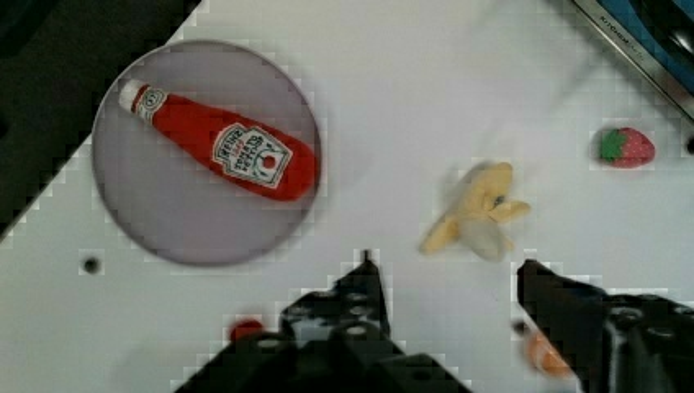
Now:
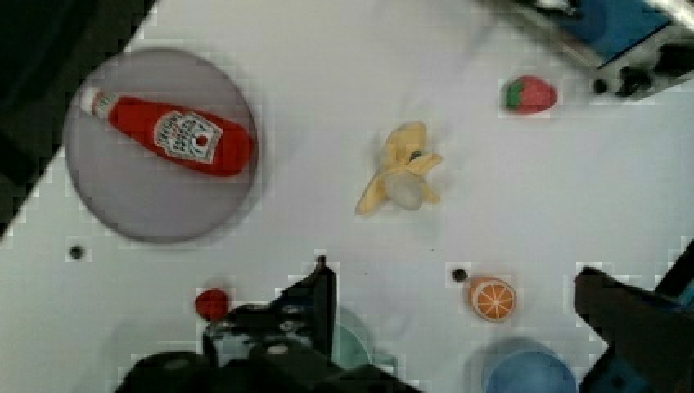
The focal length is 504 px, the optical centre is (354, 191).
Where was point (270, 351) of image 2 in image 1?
on the gripper
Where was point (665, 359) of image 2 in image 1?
on the gripper
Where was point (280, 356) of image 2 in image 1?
on the gripper
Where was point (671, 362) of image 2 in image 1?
on the gripper
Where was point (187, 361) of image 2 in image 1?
on the gripper
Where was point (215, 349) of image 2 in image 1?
on the gripper
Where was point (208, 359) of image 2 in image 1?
on the gripper
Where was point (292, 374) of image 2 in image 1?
on the gripper
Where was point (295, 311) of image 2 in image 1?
on the gripper
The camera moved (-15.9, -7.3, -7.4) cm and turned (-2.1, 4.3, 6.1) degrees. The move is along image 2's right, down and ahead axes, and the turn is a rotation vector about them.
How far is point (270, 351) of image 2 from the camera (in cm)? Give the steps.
In image 1: it moves with the camera, so can't triangulate
Estimated depth ≈ 10.1 cm
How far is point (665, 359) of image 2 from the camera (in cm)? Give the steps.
In image 1: it moves with the camera, so can't triangulate
Estimated depth ≈ 12.3 cm
